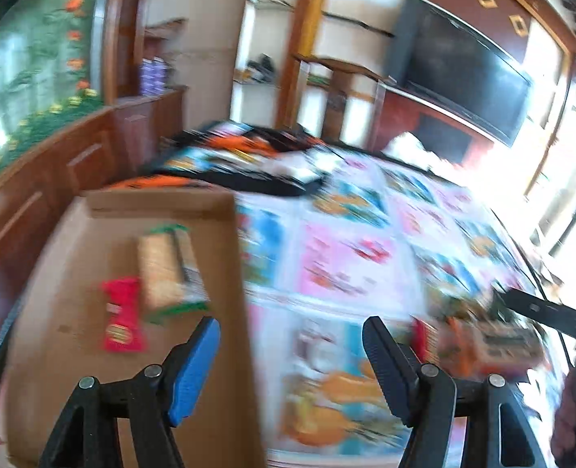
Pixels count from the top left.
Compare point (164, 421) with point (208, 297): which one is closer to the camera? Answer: point (164, 421)
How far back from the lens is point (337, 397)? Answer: around 16.2 cm
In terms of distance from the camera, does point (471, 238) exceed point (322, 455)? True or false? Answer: true
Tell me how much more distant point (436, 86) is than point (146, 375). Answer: around 107.1 cm
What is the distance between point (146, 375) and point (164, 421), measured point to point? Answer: around 2.2 cm
